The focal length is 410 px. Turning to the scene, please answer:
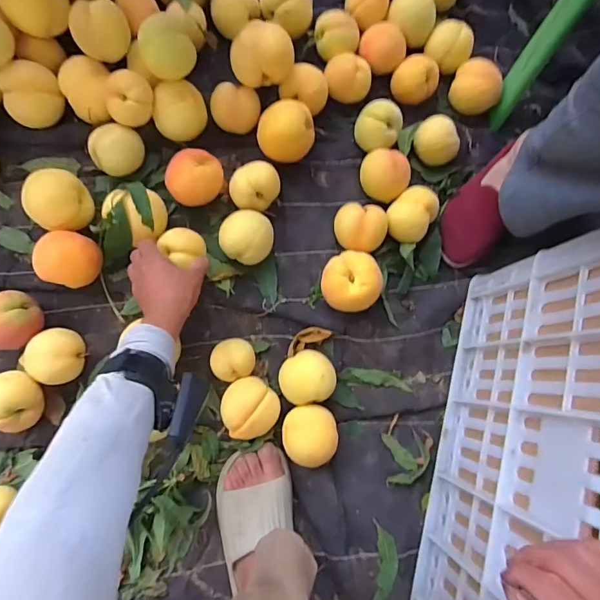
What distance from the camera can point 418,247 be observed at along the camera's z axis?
0.606 m

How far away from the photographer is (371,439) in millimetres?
565

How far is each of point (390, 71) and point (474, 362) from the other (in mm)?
449

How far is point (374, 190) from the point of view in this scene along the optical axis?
589 mm

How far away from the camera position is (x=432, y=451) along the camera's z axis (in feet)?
1.877

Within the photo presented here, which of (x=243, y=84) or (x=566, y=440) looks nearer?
(x=566, y=440)

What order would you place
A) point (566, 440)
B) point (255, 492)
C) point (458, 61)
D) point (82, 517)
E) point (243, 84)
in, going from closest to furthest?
point (82, 517) → point (566, 440) → point (255, 492) → point (243, 84) → point (458, 61)

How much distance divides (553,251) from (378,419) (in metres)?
0.308

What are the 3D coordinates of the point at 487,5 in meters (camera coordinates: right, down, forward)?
(0.314, -0.493, 0.690)

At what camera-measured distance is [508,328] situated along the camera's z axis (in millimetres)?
513

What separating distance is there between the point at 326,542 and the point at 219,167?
524 mm

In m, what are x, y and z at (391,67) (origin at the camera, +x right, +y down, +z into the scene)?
(0.138, -0.350, 0.620)

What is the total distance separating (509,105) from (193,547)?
0.773 meters

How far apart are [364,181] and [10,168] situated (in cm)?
49.9

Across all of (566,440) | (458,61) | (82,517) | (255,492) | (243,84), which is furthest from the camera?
(458,61)

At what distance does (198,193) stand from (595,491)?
20.39 inches

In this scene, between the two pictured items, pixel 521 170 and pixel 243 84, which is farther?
pixel 243 84

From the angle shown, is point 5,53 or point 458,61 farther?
point 458,61

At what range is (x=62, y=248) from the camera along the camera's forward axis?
0.501m

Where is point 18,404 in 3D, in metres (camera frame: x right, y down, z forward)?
(-0.338, 0.126, 0.486)

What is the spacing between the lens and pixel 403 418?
1.927 feet

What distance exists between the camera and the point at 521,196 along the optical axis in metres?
0.458

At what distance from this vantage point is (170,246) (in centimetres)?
51.9
